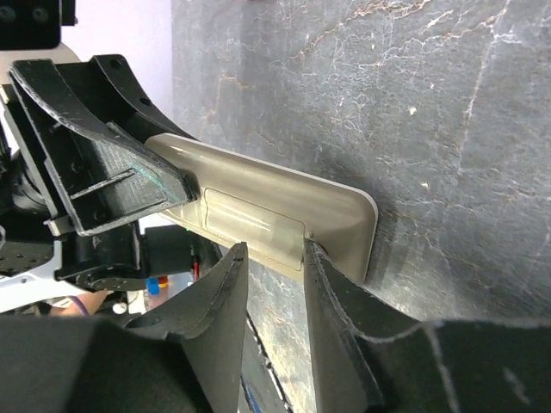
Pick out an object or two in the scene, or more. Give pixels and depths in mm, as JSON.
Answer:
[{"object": "remote", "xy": [328, 212], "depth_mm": 145}]

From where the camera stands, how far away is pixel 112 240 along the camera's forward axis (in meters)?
0.41

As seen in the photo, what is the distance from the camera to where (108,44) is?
23.33 inches

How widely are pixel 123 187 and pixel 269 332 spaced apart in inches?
6.14

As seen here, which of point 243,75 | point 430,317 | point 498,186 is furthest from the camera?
point 243,75

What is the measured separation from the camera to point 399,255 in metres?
0.14

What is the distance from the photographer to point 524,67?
92 millimetres

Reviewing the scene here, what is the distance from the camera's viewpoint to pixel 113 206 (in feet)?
0.69

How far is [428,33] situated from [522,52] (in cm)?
3.4

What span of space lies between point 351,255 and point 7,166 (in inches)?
9.95

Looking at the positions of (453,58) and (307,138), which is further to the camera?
(307,138)

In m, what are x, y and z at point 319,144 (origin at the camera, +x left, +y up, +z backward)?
(-0.022, 0.032, -0.188)

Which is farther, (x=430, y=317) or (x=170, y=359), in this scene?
(x=430, y=317)

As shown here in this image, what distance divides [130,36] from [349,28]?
552 millimetres

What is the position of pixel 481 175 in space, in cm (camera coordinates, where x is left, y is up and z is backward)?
(-5.9, 0.9, -10.6)

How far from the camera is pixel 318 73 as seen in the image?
0.596ft

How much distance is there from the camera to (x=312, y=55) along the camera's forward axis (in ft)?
0.61

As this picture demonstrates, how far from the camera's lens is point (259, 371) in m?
0.31
